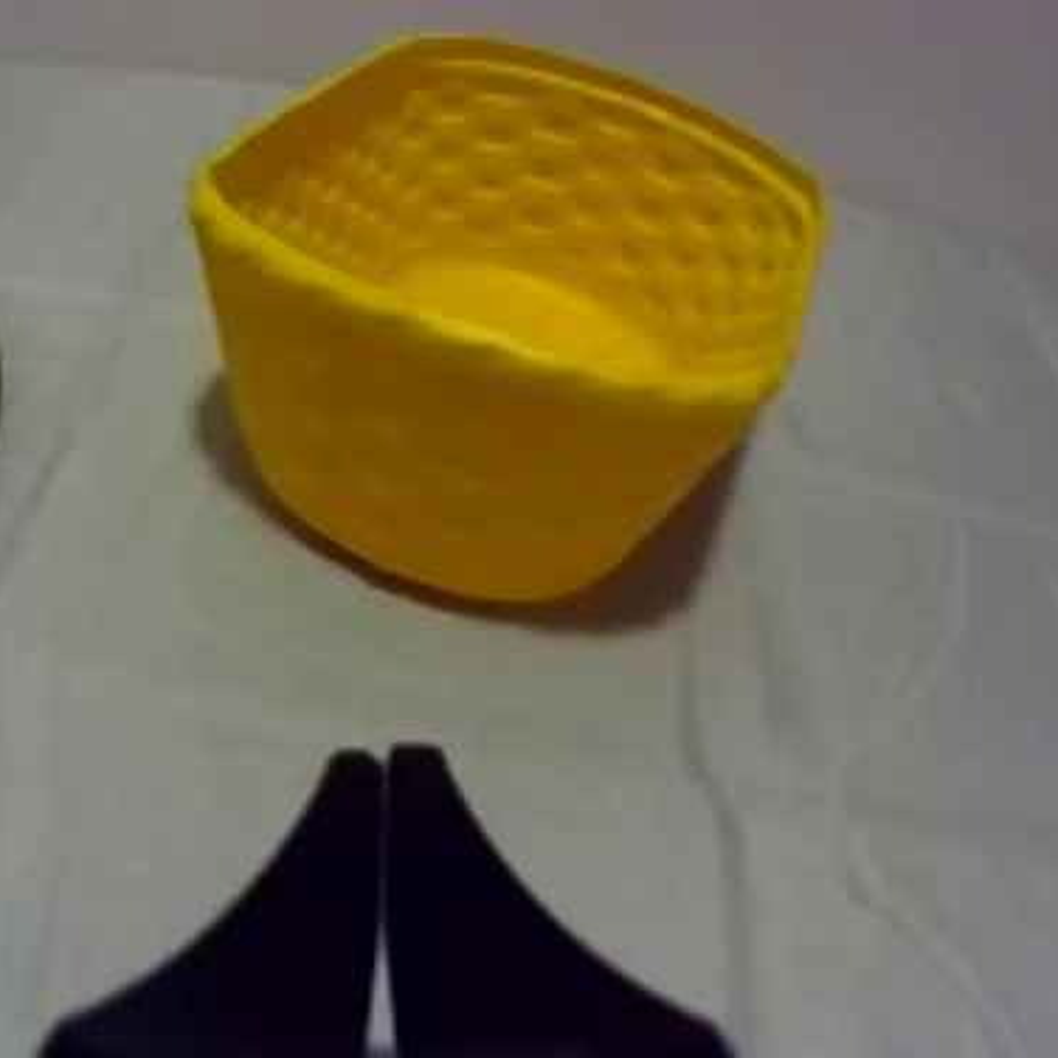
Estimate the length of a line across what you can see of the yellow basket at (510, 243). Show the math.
Real span: about 16.0 cm
Opposite edges: (196, 220), (759, 408)
Span in the image = sqrt((759 - 196)^2 + (408 - 220)^2) = 594 px
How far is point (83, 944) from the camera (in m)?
0.246
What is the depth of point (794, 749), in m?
0.325
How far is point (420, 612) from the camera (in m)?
0.342
